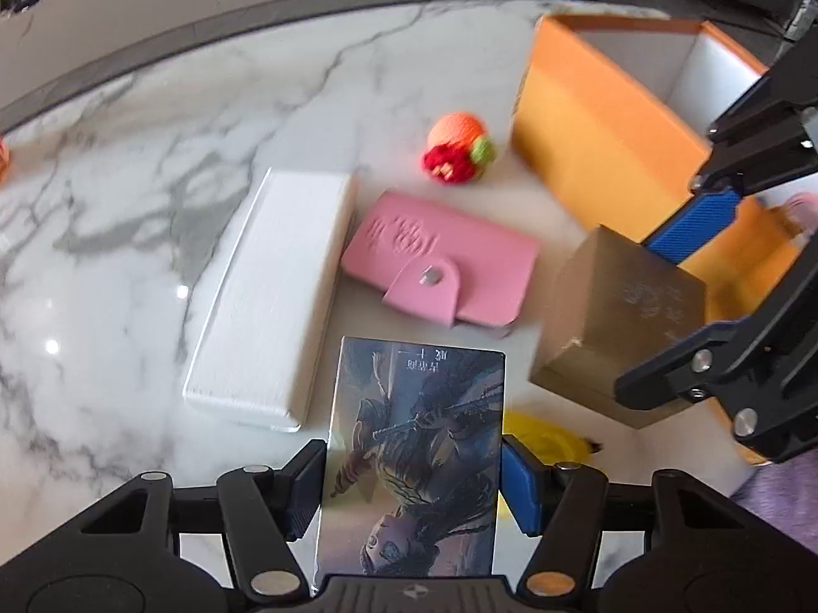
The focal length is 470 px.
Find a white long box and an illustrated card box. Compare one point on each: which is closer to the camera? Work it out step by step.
White long box: pixel (273, 293), depth ≈ 22.0 cm
Illustrated card box: pixel (414, 462), depth ≈ 12.4 cm
Comparison: 12.4 < 22.0
Closer: illustrated card box
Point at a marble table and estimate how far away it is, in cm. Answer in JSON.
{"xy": [119, 217], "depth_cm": 27.9}
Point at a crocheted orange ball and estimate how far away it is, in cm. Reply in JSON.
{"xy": [461, 148], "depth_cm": 28.1}
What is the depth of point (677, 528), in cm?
6.7
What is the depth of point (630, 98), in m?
0.21
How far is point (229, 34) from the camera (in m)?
1.12
